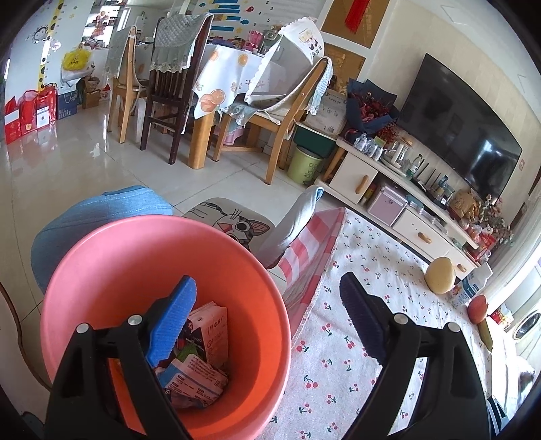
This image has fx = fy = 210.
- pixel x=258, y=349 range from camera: 7 in.
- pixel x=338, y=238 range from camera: 14 in.
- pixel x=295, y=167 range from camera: 58 in.
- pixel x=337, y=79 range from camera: 49 in.
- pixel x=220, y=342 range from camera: 10 in.
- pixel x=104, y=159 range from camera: 40 in.
